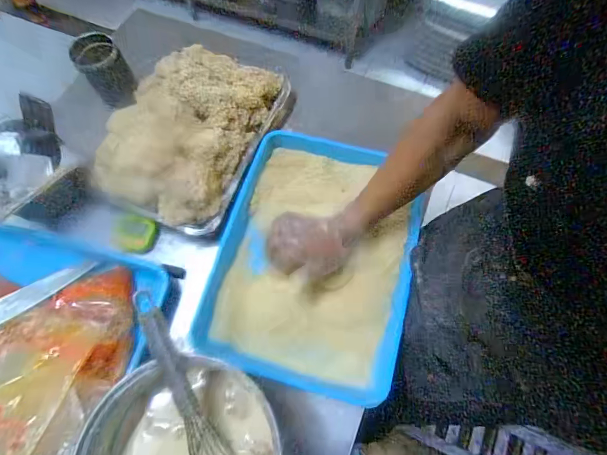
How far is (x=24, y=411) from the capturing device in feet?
1.466

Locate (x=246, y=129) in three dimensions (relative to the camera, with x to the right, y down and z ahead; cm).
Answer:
(-10.5, -18.3, 64.3)

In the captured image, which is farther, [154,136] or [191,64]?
[191,64]

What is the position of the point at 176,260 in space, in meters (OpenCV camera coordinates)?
(-0.218, 0.057, 0.595)

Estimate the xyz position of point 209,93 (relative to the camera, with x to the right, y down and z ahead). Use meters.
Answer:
(-0.164, -0.235, 0.605)

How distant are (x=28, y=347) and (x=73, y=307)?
0.240 ft

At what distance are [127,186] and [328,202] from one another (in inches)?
13.40

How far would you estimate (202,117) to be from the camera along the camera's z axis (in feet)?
1.973

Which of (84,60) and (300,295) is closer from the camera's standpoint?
(300,295)

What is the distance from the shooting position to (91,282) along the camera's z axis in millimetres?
550

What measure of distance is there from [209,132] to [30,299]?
381mm

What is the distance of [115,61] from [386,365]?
2.320ft

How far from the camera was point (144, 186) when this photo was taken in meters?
0.564

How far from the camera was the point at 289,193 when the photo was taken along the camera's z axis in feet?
2.052

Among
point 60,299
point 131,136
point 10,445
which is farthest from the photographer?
point 131,136

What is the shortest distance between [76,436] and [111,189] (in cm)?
35.7

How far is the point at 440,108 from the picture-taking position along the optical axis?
1.488 ft

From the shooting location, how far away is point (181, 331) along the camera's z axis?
0.559 meters

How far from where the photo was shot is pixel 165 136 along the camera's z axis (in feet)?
1.876

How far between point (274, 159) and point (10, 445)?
539 millimetres

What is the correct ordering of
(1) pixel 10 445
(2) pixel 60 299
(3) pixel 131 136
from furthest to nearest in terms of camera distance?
(3) pixel 131 136 > (2) pixel 60 299 > (1) pixel 10 445

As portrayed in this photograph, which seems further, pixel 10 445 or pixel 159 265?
pixel 159 265

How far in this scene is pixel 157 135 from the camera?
1.893 feet
